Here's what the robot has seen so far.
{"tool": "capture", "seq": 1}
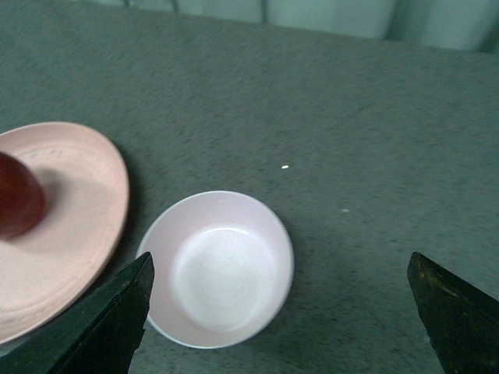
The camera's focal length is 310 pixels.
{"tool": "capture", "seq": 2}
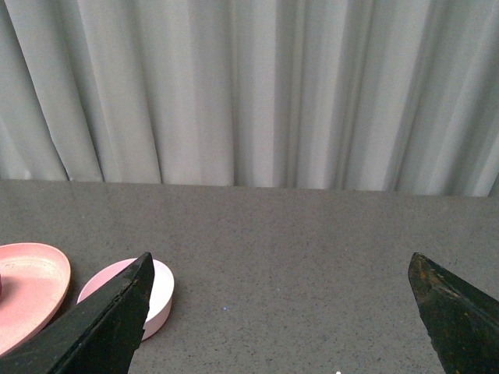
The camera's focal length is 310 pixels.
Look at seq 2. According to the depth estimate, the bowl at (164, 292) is 17 inches from the camera.
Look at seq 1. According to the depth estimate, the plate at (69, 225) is 12 inches from the camera.
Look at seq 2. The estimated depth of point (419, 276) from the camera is 4 inches.
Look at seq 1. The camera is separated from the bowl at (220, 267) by 11 inches.
